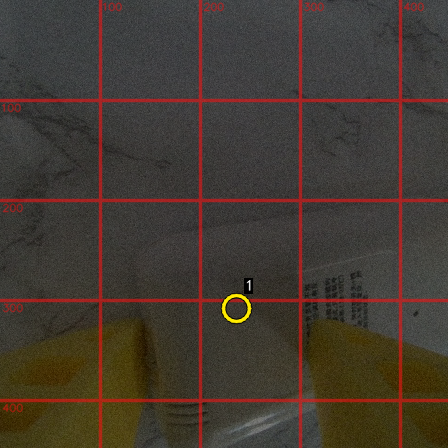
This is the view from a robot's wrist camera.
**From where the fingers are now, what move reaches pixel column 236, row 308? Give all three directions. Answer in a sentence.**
Go 2 mm to the right, 14 mm up and 5 mm back.

